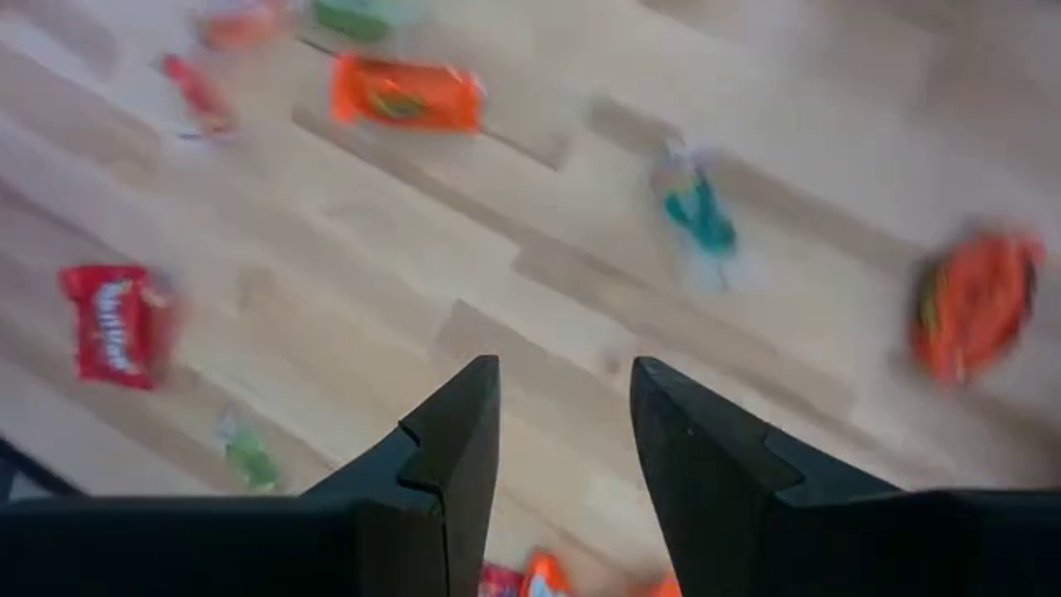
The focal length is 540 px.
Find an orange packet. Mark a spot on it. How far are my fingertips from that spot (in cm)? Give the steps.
Where the fingertips would meet: at (578, 387), depth ~ 10.9 cm
Orange packet: at (418, 97), depth ~ 27.2 cm
Forward = object depth - fingertip depth = 27.2 - 10.9 = 16.3 cm
Right of the fingertips ~ -6.5 cm
Down from the fingertips ~ -11.9 cm
Straight-line distance = sqrt(forward**2 + right**2 + down**2) = sqrt(16.3**2 + (-6.5)**2 + (-11.9)**2) = 21.2 cm
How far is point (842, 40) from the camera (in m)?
0.24
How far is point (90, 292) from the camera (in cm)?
35.4
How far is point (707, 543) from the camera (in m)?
0.08
